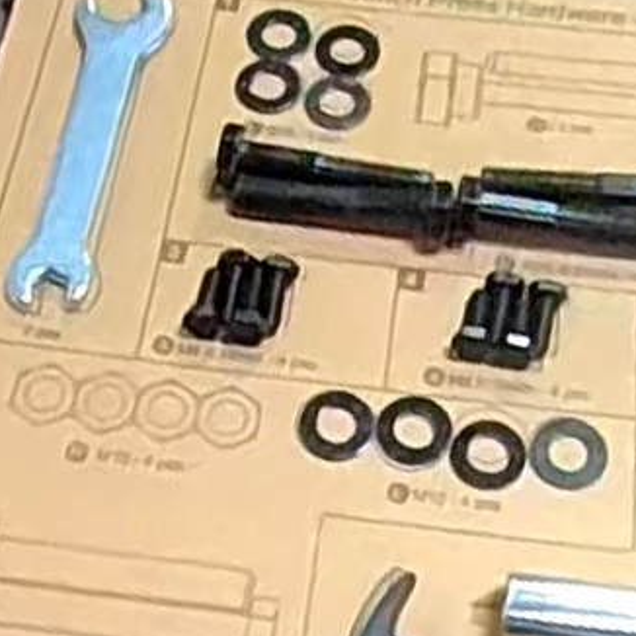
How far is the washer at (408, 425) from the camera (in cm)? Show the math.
Edges: (376, 431), (452, 431)
Actual size ≈ 1.9 cm
Size in the image = 452 - 376 = 76 px
Focal length ≈ 1410 px
Distance from the camera = focal length * actual size / size in the image = 1410 * 1.9 / 76 = 35.2 cm
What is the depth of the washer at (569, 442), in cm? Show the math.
Edges: (528, 454), (608, 454)
Actual size ≈ 2.0 cm
Size in the image = 608 - 528 = 80 px
Distance from the camera = focal length * actual size / size in the image = 1410 * 2.0 / 80 = 35.2 cm
